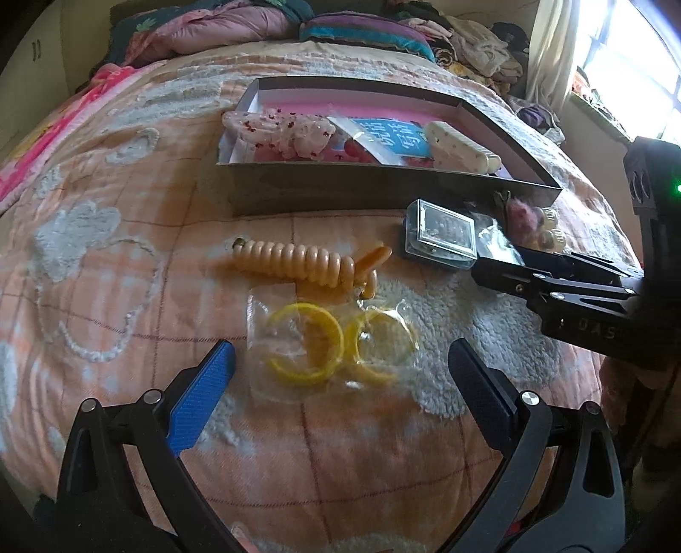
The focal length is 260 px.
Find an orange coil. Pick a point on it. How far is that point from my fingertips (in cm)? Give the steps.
Where the fingertips would meet: at (339, 339), depth ≈ 13.1 cm
Orange coil: at (313, 263), depth ≈ 12.6 cm
Ahead = object depth − fingertip depth = 12.6 − 13.1 = -0.5 cm
Right of the fingertips ≈ -1.2 cm
Down from the fingertips ≈ -3.8 cm
Distance = √(ahead² + right² + down²) = √((-0.5)² + (-1.2)² + (-3.8)²) = 4.0 cm
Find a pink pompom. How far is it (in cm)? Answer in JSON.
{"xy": [521, 218], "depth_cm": 16.2}
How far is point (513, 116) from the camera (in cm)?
47.1
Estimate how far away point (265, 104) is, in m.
0.272
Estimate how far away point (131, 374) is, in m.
0.094
